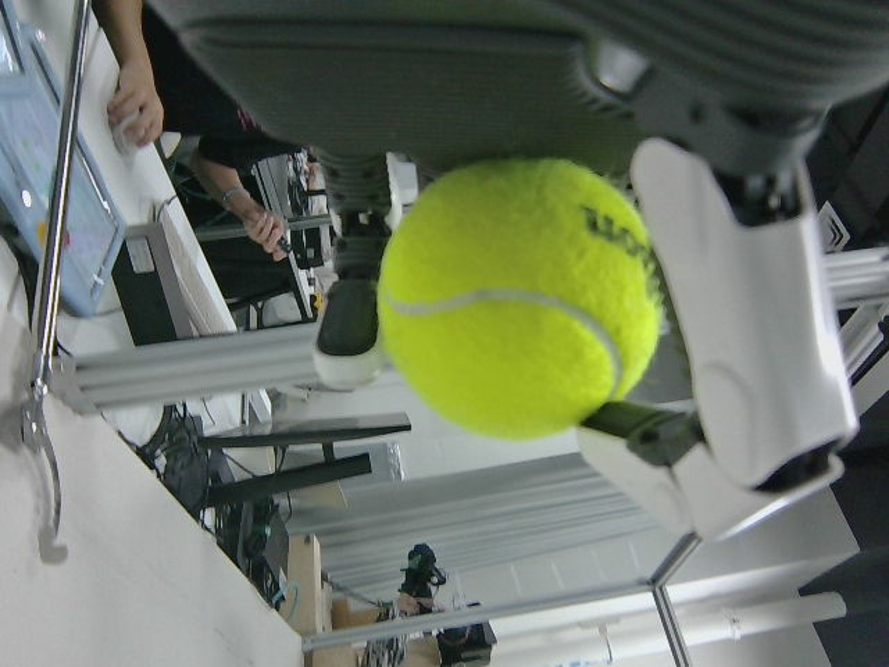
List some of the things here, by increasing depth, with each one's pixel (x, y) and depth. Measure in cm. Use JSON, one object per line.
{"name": "metal hook rod", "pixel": [46, 309], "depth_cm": 58.5}
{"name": "metal hook rod", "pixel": [685, 546], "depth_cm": 141.2}

